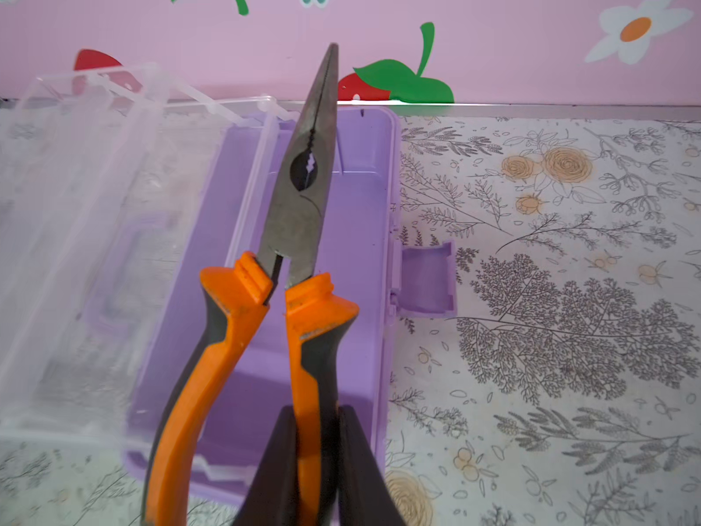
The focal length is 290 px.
Q1. Does the gap between the lens and the surface at [427, 445] exceed 20 inches? Write 1 for yes and 0 for no.
A1. 0

Q2. How far is the surface at [607, 21] from where the picture was taken, in inches?
A2. 10.9

Q3. Would the surface at [651, 263] be farther from the viewpoint than the surface at [188, 480]? Write 1 for yes and 0 for no.
A3. 1

Q4. Give me the depth of the surface at [278, 183]. I need it in inches.
A4. 3.4

Q5. In terms of depth, which comes first from the camera: the surface at [516, 325] or the surface at [34, 165]?
A5. surface at [516, 325]

Q6. what's the real distance the surface at [427, 445] to the surface at [651, 263]
I need it in inches.
A6. 8.6

